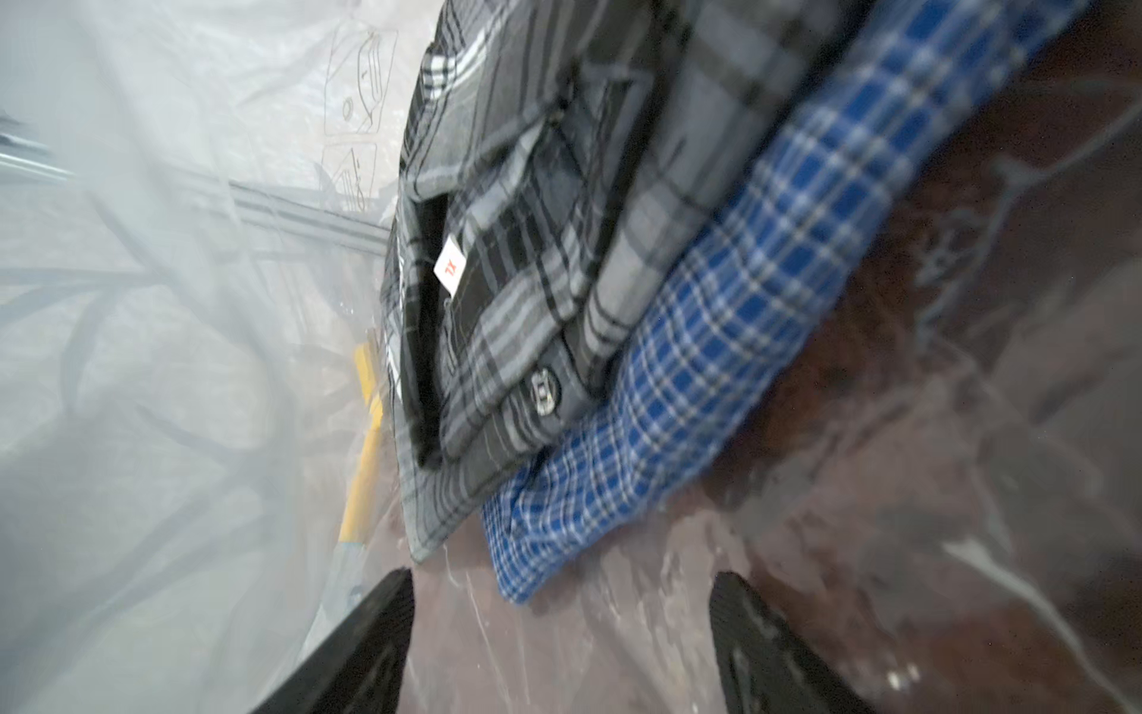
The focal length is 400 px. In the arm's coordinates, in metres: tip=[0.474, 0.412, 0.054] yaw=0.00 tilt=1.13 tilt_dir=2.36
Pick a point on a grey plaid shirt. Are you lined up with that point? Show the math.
Grey plaid shirt: pixel (557, 215)
Spot straight below the gripper: (671, 566)
Error right in the image ≈ 0.006 m, after correcting for the viewing angle (in raw pixels, the point is left of the landing spot)
Error up in the image ≈ 0.086 m
Image right, in the arm's axes = (cos(yaw), sin(yaw)) = (cos(0.00), sin(0.00)) = (1.000, 0.000)
Image up, in the arm's axes = (-sin(yaw), cos(yaw)) = (0.000, 1.000)
Move = error right × image right + error up × image up = 0.006 × (1.000, 0.000) + 0.086 × (0.000, 1.000) = (0.006, 0.086) m
New position = tip + move = (0.474, 0.412) + (0.006, 0.086) = (0.480, 0.498) m
Distance to move = √(0.006² + 0.086²) = 0.086 m
Lined up (within 0.02 m)? 0.086 ≥ 0.02, so no
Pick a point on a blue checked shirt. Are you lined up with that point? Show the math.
Blue checked shirt: pixel (742, 310)
Spot straight below the gripper: (671, 566)
Error right in the image ≈ 0.052 m
Error up in the image ≈ 0.049 m
Image right, in the arm's axes = (cos(yaw), sin(yaw)) = (cos(0.00), sin(0.00)) = (1.000, 0.000)
Image up, in the arm's axes = (-sin(yaw), cos(yaw)) = (0.000, 1.000)
Move = error right × image right + error up × image up = 0.052 × (1.000, 0.000) + 0.049 × (0.000, 1.000) = (0.052, 0.049) m
New position = tip + move = (0.474, 0.412) + (0.052, 0.049) = (0.526, 0.461) m
Distance to move = √(0.052² + 0.049²) = 0.071 m
Lined up (within 0.02 m)? 0.071 ≥ 0.02, so no
